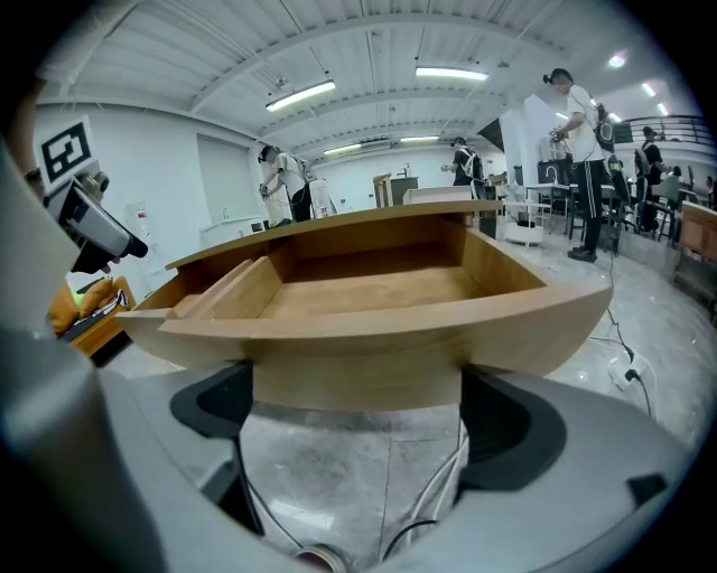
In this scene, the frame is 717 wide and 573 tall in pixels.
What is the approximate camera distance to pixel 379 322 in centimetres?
6.7

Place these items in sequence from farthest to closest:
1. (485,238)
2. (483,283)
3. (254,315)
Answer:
(254,315) → (483,283) → (485,238)

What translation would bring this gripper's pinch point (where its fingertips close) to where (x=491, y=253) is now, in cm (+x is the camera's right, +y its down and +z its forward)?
(14.1, -8.2, 3.4)

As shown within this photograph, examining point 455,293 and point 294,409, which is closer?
point 455,293

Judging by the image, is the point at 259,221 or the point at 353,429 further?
the point at 259,221

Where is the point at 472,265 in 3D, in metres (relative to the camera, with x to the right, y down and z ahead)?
(0.164, -0.024, 0.212)

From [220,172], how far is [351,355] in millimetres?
4065

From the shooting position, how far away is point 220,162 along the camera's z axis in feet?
7.560

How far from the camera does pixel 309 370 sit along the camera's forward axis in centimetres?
7.6

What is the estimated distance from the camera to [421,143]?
4539mm

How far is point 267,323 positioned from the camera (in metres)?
0.077

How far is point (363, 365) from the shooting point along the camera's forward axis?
0.071 m

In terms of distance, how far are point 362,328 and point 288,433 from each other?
0.470 metres

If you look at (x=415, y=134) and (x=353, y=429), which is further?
(x=415, y=134)

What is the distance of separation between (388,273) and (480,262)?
0.135 meters

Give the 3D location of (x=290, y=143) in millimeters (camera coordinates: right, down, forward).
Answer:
(-1886, -4007, 3876)

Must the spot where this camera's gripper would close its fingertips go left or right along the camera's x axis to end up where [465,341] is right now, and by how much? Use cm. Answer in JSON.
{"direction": "right", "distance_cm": 5.3}

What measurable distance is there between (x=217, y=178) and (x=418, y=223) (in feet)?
12.569

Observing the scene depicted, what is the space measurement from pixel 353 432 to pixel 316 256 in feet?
1.395

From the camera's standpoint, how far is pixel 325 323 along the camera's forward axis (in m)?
0.071

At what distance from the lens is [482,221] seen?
172.2cm

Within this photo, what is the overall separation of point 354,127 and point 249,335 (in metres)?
5.541

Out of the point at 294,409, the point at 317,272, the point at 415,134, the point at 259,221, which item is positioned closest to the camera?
the point at 317,272

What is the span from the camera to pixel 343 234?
35.1 centimetres

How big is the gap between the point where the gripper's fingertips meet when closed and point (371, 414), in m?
0.375

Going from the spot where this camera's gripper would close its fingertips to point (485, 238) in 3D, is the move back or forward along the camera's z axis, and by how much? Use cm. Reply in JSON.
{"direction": "forward", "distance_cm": 4.3}

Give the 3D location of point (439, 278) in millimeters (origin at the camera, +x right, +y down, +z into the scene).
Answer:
(122, -7, 232)
